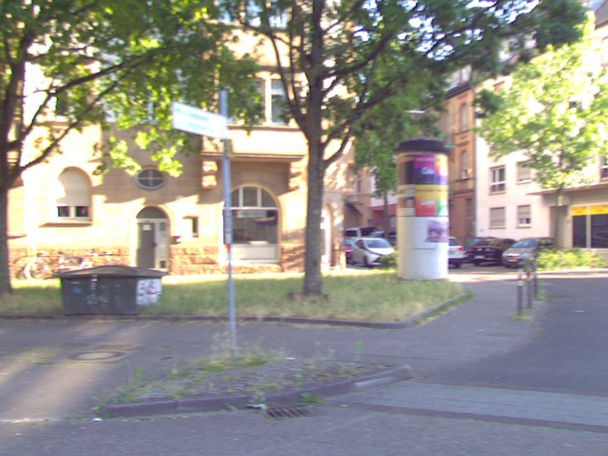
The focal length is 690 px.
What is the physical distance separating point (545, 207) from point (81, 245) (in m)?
27.1

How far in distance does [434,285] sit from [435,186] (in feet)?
9.58

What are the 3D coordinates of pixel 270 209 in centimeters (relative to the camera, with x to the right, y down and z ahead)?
(-129, -72, 2778)

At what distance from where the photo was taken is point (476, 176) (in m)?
48.9

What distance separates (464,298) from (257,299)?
501 centimetres

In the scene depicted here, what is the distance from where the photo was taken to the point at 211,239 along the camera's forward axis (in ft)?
88.4

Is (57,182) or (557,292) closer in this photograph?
(557,292)

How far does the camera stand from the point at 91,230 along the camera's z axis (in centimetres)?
2594

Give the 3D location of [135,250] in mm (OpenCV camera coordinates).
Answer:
(-6340, 815, 26520)

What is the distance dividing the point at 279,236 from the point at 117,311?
15874 mm

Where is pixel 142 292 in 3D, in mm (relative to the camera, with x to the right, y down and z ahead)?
(-2814, 1109, 12251)

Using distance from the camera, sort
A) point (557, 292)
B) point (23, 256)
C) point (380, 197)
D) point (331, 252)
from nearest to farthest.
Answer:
point (557, 292), point (23, 256), point (331, 252), point (380, 197)

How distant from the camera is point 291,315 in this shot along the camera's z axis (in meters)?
11.2

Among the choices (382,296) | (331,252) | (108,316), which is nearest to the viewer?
(108,316)

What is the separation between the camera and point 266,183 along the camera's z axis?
2749 centimetres

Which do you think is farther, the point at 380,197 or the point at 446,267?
the point at 380,197

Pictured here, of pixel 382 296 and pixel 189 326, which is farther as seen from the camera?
pixel 382 296

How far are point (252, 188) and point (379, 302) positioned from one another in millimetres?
17314

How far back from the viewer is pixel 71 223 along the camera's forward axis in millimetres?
25874

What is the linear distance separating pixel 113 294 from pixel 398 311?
4984mm

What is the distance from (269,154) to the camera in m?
26.7

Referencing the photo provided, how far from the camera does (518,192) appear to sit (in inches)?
1708

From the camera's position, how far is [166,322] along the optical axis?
11.7 m
